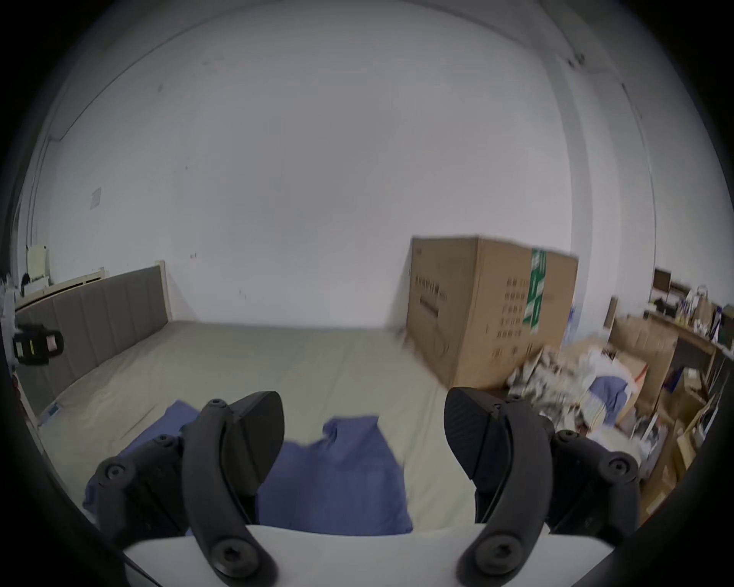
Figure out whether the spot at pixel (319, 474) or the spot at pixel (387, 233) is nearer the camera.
The spot at pixel (319, 474)

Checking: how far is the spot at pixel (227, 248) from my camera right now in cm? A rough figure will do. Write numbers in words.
One hundred three centimetres

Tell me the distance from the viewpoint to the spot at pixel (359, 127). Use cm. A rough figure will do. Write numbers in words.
Ninety-four centimetres

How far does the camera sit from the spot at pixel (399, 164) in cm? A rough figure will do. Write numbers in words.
One hundred two centimetres

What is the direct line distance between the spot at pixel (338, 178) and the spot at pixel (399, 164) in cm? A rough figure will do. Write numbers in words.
Thirty-three centimetres

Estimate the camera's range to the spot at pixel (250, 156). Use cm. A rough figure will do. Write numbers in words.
Ninety-two centimetres

